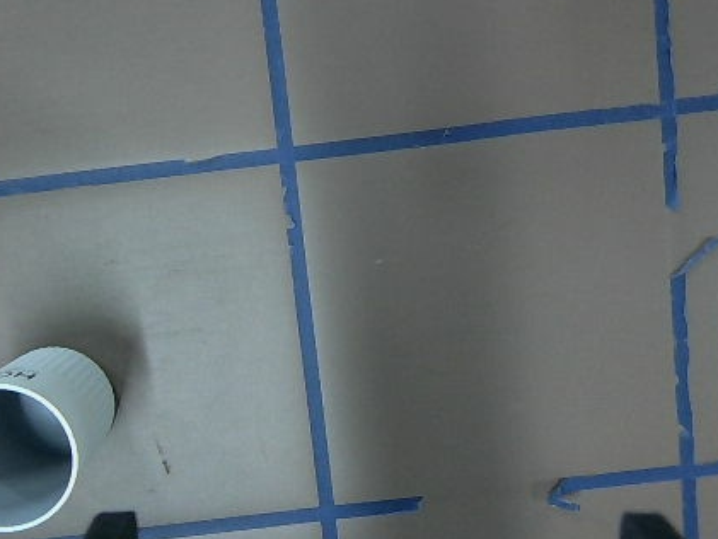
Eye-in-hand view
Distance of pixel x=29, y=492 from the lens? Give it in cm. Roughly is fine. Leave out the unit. 46
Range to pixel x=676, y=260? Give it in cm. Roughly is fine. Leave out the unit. 52
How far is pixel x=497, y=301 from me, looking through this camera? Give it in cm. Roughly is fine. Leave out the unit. 52
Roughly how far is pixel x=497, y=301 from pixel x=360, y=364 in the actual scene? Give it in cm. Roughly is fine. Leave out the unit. 10
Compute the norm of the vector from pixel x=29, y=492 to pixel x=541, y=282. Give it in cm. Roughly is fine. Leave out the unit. 34
